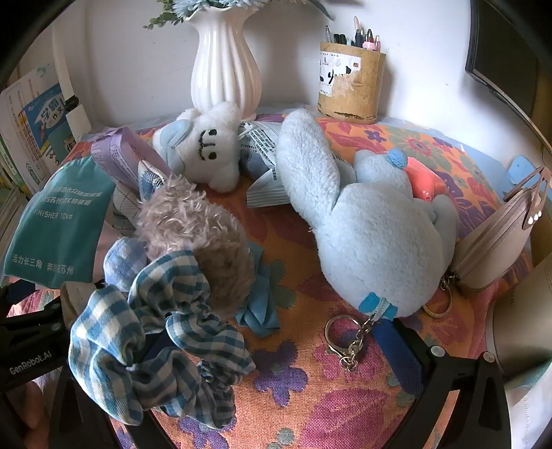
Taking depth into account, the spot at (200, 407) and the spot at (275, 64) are 397 millimeters apart.
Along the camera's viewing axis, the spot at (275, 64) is 250 millimeters out.
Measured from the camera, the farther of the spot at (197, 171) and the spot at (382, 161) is the spot at (197, 171).
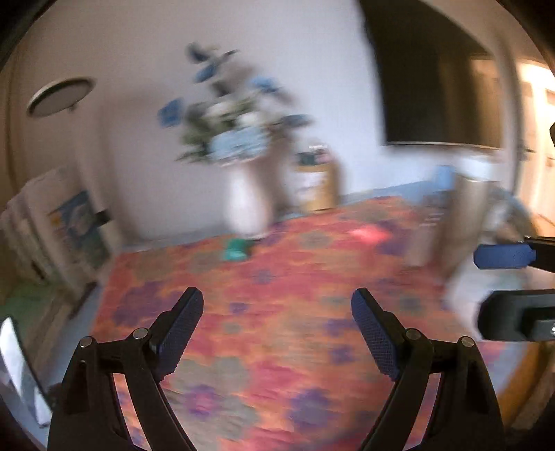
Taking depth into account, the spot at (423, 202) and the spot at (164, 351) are 627 millimeters apart.
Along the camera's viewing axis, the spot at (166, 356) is 63 millimeters out.
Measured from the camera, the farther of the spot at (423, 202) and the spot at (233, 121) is the spot at (423, 202).
